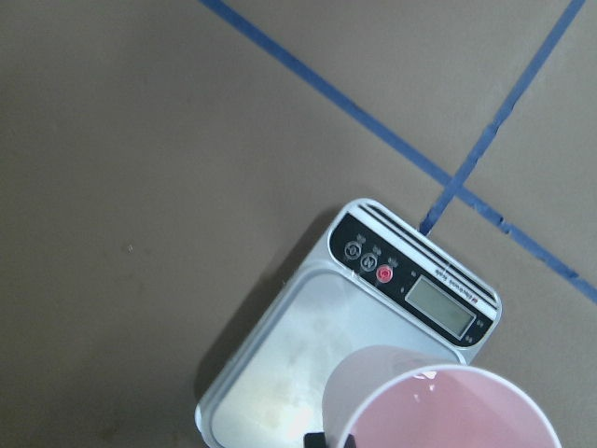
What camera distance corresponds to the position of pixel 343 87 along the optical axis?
1.057 ft

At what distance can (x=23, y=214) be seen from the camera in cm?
30.0

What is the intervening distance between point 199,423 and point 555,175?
0.330 meters

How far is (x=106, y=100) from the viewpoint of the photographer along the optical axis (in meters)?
0.302

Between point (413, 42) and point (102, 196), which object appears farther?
point (413, 42)

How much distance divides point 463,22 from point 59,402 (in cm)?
41.0

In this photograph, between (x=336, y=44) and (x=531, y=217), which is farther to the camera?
(x=531, y=217)

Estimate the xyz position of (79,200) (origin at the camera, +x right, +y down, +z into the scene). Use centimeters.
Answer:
(-15.3, -1.8, 30.3)

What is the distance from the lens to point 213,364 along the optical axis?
32.2 centimetres

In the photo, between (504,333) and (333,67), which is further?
(504,333)

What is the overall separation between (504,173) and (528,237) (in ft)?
0.184

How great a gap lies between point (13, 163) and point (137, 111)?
9.1cm

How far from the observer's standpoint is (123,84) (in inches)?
11.93

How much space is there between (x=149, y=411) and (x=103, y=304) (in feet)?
0.281

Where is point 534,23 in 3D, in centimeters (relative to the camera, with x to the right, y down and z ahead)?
(18.4, -15.9, 33.8)

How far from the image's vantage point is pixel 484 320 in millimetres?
326

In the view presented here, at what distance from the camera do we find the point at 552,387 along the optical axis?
0.361m

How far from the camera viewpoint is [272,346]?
0.298m

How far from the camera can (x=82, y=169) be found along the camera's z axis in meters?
0.303

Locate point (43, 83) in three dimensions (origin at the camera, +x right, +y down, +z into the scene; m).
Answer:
(-0.175, -0.098, 0.297)

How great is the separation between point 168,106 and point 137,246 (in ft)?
0.334
